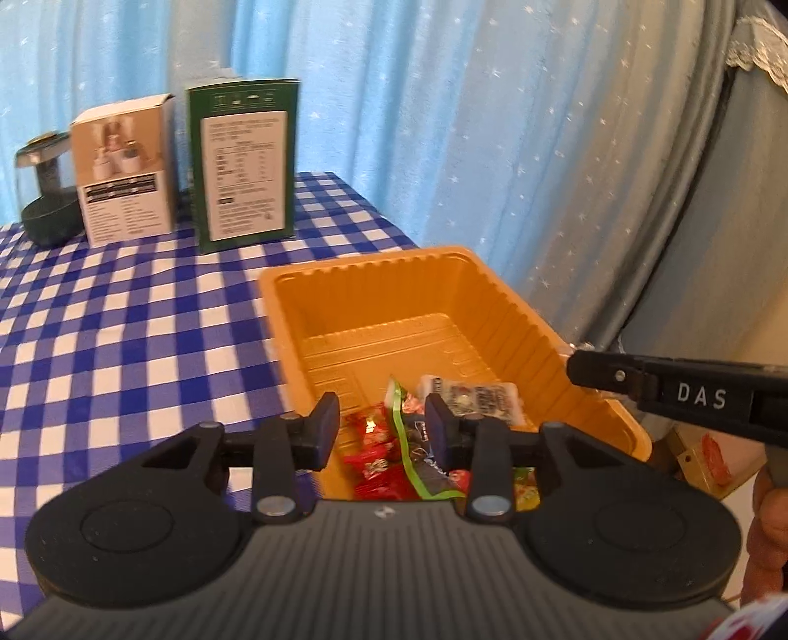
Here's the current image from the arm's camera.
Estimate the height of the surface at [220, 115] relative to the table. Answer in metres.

approximately 0.17 m

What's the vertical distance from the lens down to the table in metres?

approximately 0.24 m

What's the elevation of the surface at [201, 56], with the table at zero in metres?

approximately 0.23 m

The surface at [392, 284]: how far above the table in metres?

approximately 0.04 m

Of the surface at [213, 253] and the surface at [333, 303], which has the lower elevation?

the surface at [213, 253]

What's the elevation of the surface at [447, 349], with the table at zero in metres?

approximately 0.00 m

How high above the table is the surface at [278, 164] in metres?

approximately 0.10 m

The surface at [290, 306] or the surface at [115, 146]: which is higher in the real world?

the surface at [115, 146]

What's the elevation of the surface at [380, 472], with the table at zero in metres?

approximately 0.03 m

